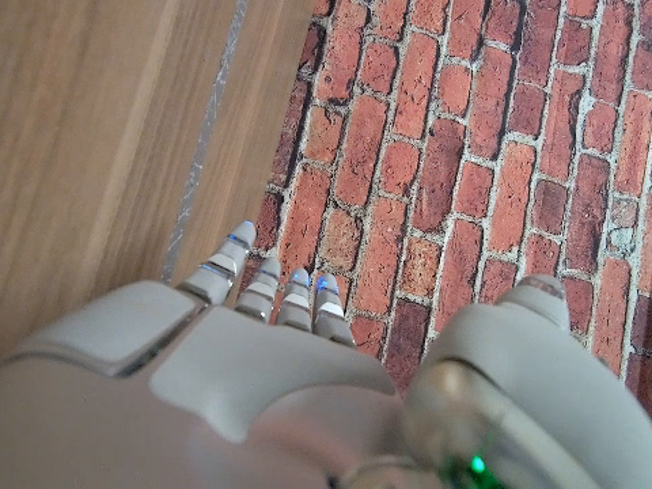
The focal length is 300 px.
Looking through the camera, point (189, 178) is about 8.9 inches away.
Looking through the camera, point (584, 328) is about 19.8 inches away.
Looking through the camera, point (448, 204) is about 20.1 inches away.
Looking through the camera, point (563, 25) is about 22.0 inches away.
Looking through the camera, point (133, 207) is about 6.7 inches away.
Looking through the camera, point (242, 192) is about 14.5 inches away.
